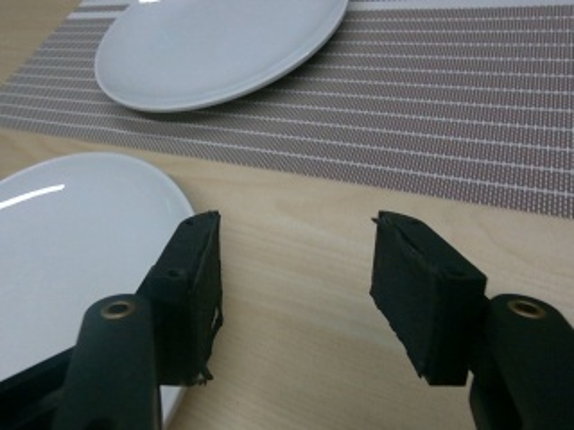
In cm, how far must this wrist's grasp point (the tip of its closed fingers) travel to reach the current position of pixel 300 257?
7.7

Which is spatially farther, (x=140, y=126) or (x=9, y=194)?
(x=140, y=126)

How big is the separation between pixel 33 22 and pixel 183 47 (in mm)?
239

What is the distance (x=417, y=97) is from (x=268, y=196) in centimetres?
10.3

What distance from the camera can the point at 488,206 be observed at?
0.182m

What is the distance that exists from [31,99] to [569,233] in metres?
0.391

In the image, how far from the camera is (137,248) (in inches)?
7.99

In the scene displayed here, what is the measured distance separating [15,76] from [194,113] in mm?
227

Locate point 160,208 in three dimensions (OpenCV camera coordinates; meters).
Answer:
(-0.067, -0.003, 0.202)

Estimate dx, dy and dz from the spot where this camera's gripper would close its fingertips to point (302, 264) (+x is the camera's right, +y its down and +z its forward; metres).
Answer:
(0.005, 0.017, 0.074)

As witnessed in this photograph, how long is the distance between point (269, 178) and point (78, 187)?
0.116 metres

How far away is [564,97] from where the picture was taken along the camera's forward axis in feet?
0.671

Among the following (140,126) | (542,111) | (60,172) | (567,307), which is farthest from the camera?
(140,126)

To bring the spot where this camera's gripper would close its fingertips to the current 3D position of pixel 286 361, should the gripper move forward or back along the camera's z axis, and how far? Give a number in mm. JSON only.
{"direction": "forward", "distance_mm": 51}

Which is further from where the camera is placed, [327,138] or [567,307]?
[327,138]

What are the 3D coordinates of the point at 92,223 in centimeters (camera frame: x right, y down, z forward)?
(-11.2, 0.5, 21.9)

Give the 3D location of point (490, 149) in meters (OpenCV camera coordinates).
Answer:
(0.100, -0.032, 0.197)

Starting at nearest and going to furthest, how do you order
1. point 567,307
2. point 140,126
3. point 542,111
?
point 567,307
point 542,111
point 140,126

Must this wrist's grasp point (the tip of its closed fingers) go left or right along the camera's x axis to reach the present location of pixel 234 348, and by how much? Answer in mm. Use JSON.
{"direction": "left", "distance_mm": 26}

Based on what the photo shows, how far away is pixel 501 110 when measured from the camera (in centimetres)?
20.9

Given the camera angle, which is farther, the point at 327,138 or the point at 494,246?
the point at 327,138

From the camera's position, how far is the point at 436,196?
0.190 metres

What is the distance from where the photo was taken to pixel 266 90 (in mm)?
260

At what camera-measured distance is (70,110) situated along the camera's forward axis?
0.300 meters

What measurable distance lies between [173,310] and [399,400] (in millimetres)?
113

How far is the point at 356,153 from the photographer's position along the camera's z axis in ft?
0.705

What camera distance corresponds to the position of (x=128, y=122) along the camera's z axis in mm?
275
